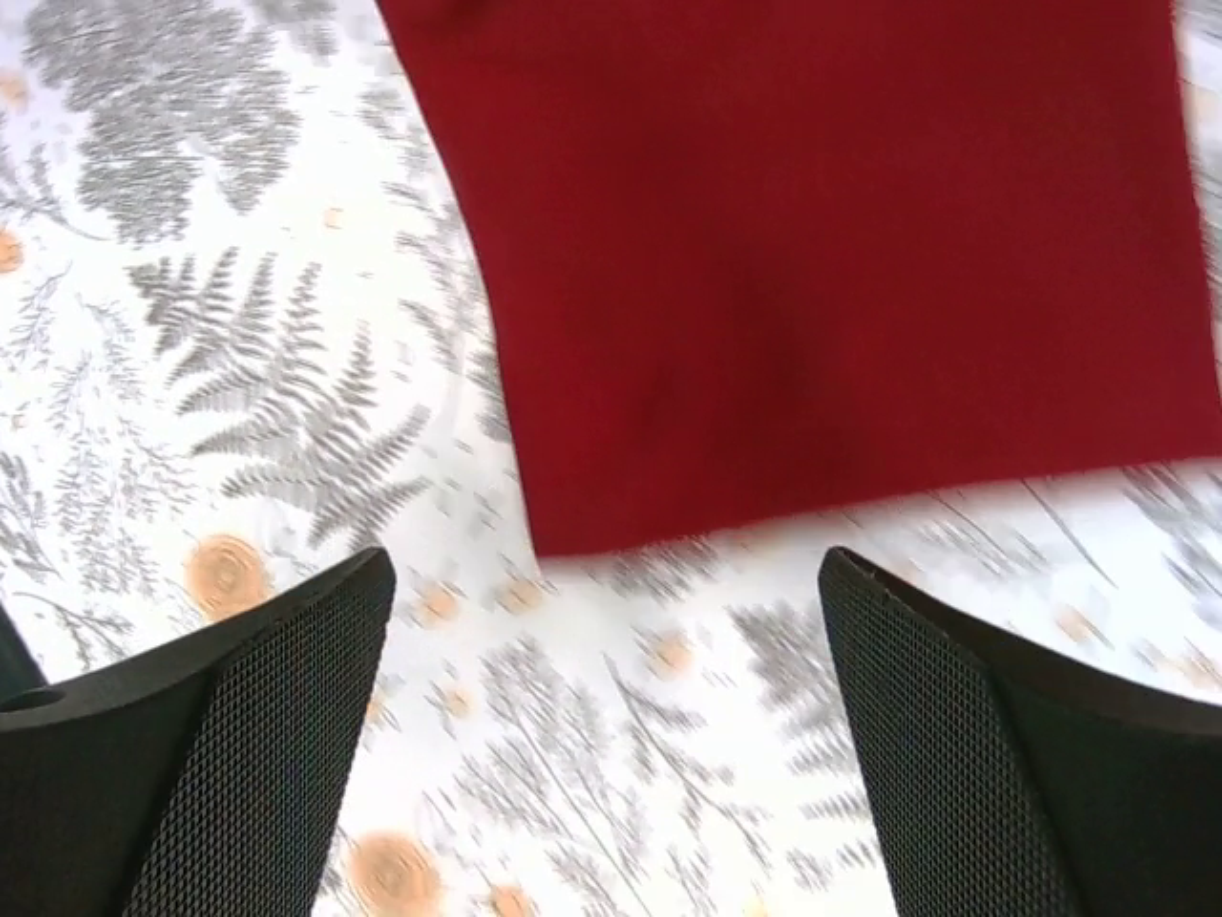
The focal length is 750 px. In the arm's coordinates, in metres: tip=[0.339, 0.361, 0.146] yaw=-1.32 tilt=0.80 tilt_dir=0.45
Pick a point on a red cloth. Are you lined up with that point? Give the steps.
Red cloth: pixel (816, 256)
Spot straight below the gripper: (673, 493)
Gap right in the image ≈ 0.046 m
Gap up in the image ≈ 0.079 m
Image right, in the arm's axes = (cos(yaw), sin(yaw)) = (cos(-1.32), sin(-1.32)) = (0.248, -0.969)
Image up, in the arm's axes = (-sin(yaw), cos(yaw)) = (0.969, 0.248)
Move = gap right × image right + gap up × image up = 0.046 × (0.248, -0.969) + 0.079 × (0.969, 0.248) = (0.088, -0.025) m
New position = tip + move = (0.339, 0.361) + (0.088, -0.025) = (0.427, 0.336) m
Distance to move = √(0.088² + (-0.025)²) = 0.091 m
Lined up (within 0.02 m)? 0.091 ≥ 0.02, so no
